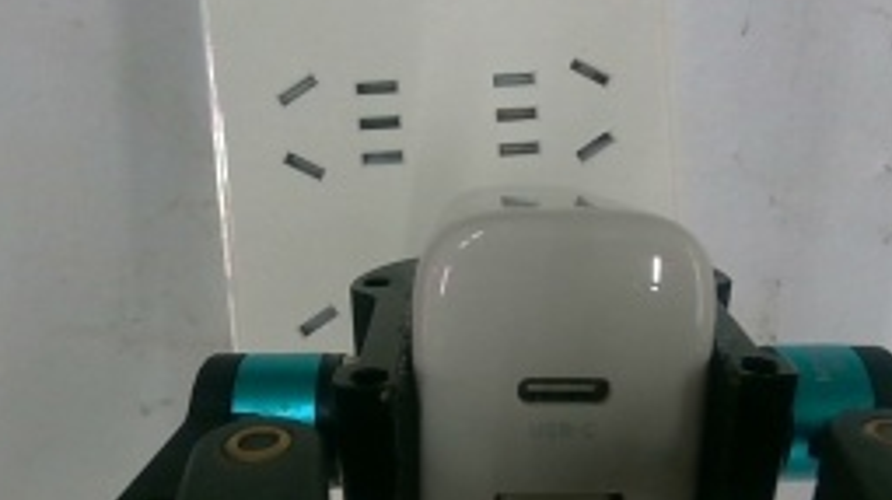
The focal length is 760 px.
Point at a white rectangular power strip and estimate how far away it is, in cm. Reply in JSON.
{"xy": [439, 71], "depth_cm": 13.9}
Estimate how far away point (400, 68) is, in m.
0.139
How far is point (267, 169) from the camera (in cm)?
13.8
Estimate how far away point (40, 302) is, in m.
0.165
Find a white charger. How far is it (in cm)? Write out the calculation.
Location: (561, 305)
Opposite edges: (421, 433), (701, 433)
Size in the image = 701 - 421 = 280 px
True size ≈ 3.2 cm
Distance = focal length × true size / size in the image = 760 × 3.2 / 280 = 8.7 cm
